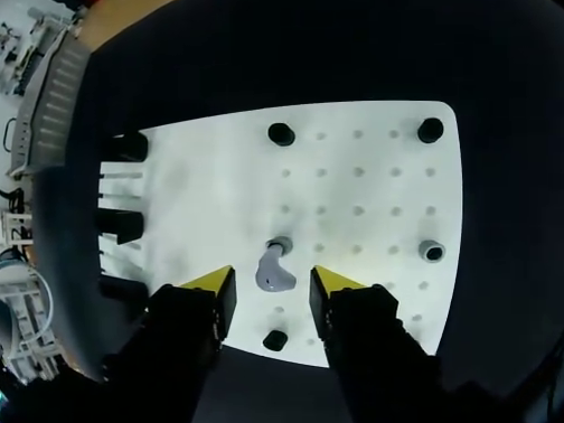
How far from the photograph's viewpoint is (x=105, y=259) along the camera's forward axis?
0.630 feet

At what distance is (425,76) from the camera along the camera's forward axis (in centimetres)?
10.5

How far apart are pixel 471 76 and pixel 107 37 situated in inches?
18.32

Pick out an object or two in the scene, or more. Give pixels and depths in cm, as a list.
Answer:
- earbud (272,268): 10.1 cm

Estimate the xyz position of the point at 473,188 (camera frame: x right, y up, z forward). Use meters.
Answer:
(0.108, 0.009, 0.101)

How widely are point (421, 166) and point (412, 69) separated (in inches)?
2.40

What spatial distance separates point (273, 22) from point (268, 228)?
5.82 inches

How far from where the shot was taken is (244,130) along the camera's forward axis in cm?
13.8

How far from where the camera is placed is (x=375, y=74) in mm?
115

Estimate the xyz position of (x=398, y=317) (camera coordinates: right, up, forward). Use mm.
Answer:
(65, -62, 113)

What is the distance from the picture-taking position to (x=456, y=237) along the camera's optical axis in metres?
0.103

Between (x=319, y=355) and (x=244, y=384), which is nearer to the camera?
(x=319, y=355)

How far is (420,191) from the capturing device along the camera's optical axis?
0.356 ft

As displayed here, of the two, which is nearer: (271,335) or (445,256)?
(445,256)

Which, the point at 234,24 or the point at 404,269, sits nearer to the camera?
the point at 404,269

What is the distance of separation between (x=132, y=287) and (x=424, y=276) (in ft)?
0.680

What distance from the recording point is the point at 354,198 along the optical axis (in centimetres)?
12.0

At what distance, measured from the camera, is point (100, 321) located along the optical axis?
0.221 meters
